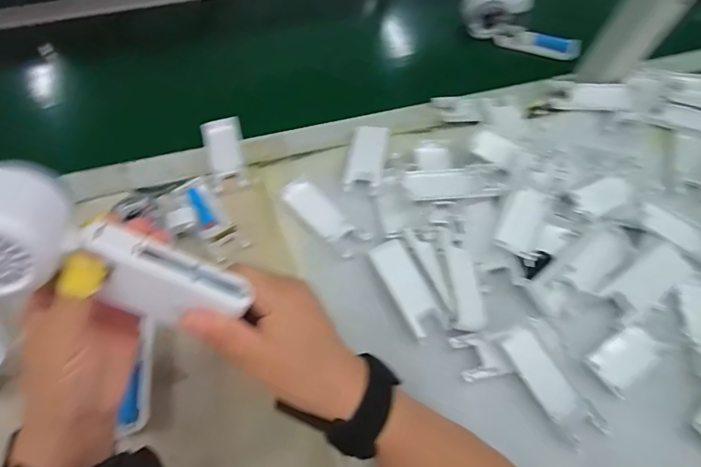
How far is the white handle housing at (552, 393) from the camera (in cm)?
38.5
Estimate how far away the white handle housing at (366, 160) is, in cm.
51.5
